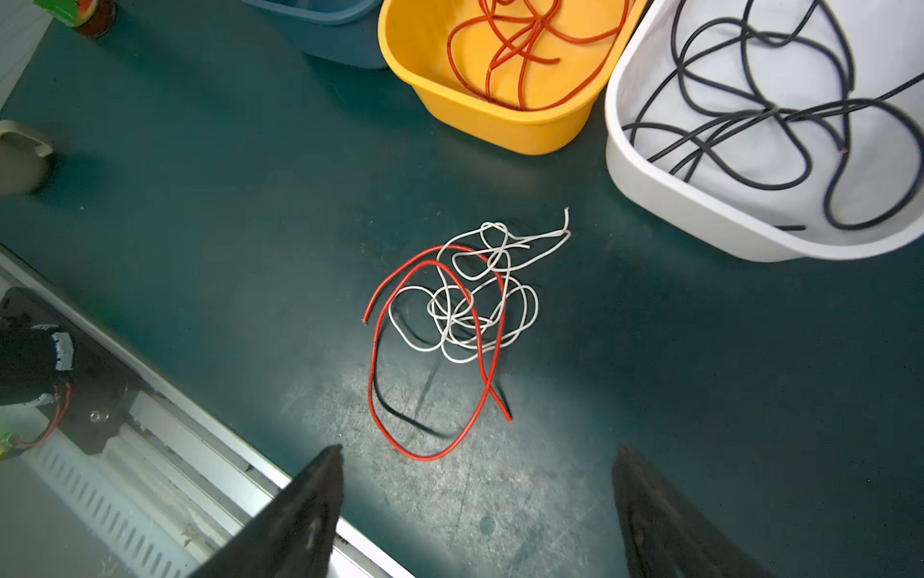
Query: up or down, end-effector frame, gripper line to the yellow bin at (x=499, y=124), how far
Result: up 7.9 centimetres
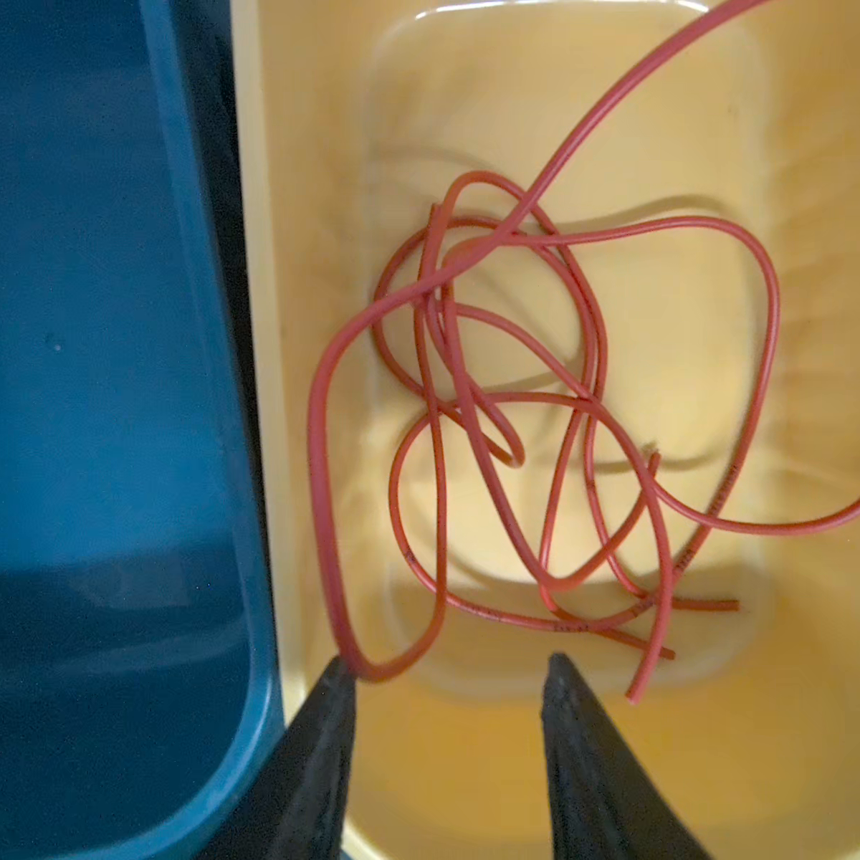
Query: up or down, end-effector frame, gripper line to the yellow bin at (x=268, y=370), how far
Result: up 5.1 centimetres
